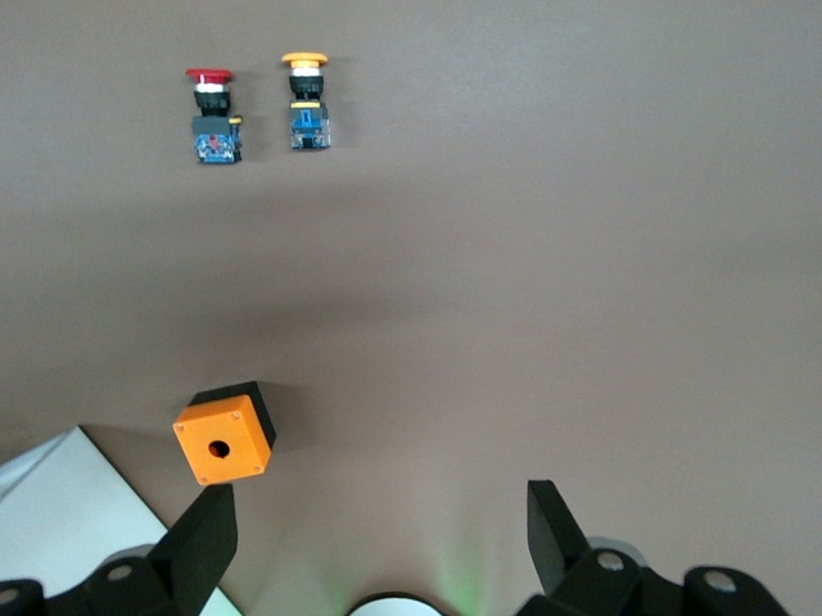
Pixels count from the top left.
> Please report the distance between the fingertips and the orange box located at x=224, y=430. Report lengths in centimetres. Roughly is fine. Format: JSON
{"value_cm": 38}
